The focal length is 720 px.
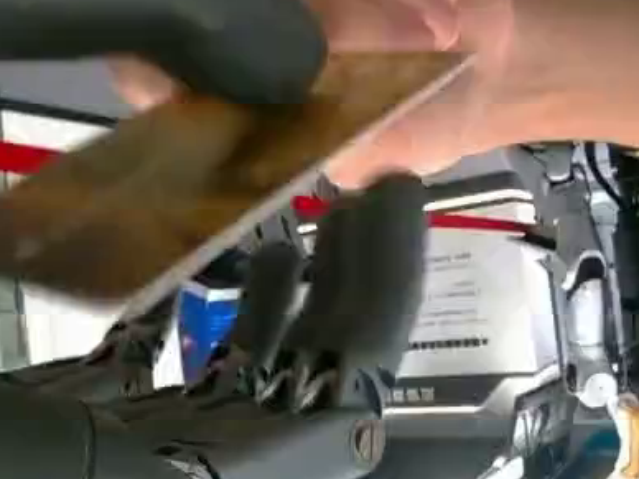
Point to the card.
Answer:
(177, 180)

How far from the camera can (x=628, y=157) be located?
179.8 centimetres

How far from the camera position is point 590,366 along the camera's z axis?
1741mm

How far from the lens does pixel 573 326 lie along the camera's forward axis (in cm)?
177.2

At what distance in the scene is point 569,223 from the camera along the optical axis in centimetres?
180.0

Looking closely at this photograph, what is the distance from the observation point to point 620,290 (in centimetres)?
178.8
